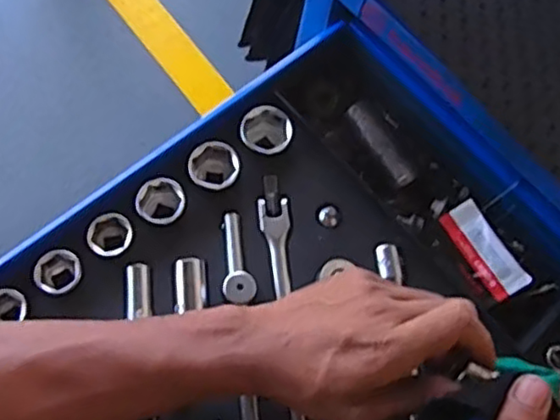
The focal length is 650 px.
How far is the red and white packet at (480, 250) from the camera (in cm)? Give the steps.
Opposite edges: (450, 210), (515, 294)
Actual size ≈ 8.5 cm
Apparent size = √((515 - 450)² + (294 - 210)²) = 106 px
Depth = focal length · actual size / apparent size = 650 · 8.5 / 106 = 52.1 cm
